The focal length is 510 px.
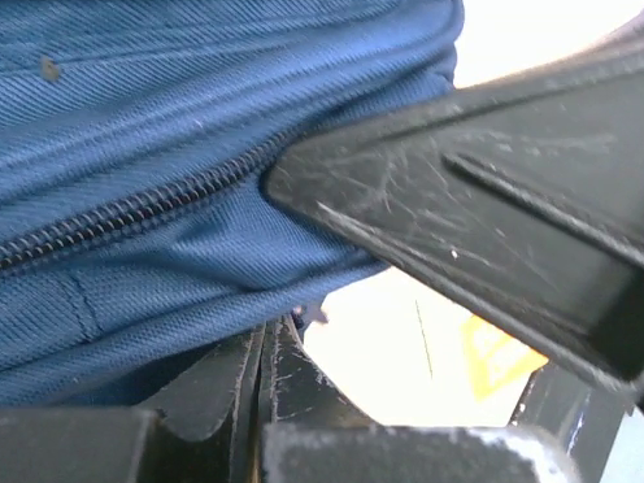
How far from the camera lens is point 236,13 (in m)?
0.093

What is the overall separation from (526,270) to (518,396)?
32.2cm

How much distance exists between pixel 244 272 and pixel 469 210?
4.5 cm

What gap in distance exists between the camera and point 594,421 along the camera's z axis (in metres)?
0.429

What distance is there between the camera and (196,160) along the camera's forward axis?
9.1 cm

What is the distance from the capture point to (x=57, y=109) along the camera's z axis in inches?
3.39

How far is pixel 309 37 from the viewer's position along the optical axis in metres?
0.101

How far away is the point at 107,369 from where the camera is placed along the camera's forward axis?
0.095 metres

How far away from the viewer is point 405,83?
0.113 m

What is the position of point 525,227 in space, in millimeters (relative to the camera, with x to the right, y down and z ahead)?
(39, -3, 99)

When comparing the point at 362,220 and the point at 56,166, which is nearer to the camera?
the point at 56,166

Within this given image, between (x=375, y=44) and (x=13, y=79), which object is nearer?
(x=13, y=79)

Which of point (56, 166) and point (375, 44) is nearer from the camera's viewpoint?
point (56, 166)

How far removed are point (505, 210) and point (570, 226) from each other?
0.039 ft

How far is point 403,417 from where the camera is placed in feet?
1.055

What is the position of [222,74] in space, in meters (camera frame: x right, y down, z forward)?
(-0.018, -0.031, 0.092)

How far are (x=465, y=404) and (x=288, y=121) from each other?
300 mm

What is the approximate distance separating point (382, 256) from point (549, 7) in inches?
16.91

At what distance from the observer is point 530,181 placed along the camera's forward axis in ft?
0.317

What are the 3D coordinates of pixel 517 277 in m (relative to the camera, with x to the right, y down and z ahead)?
(0.039, 0.007, 0.103)

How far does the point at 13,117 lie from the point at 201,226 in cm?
3.7
